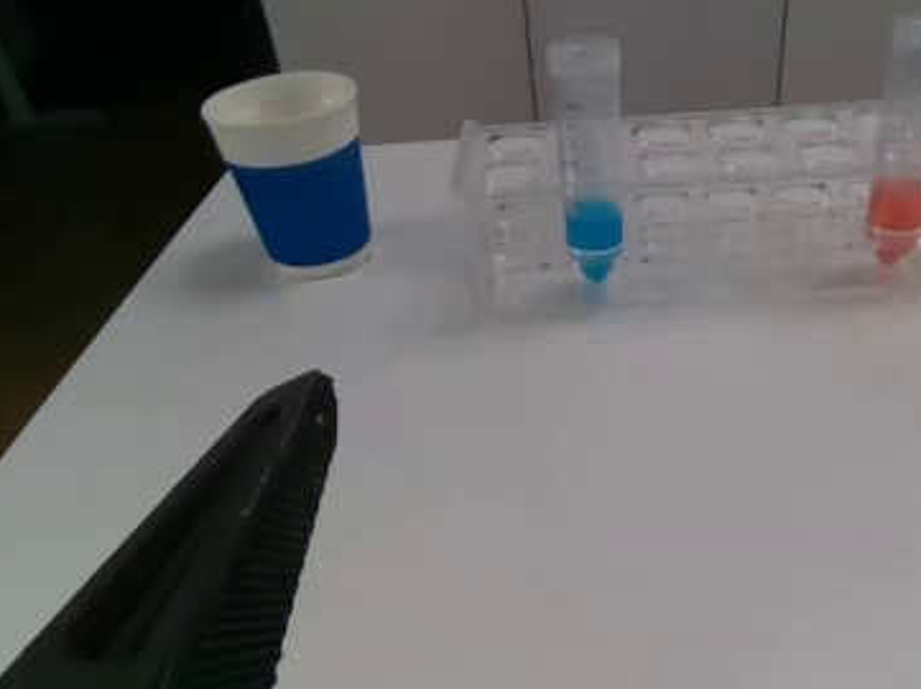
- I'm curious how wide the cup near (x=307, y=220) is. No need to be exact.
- 64 mm
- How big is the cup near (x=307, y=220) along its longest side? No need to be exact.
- 106 mm
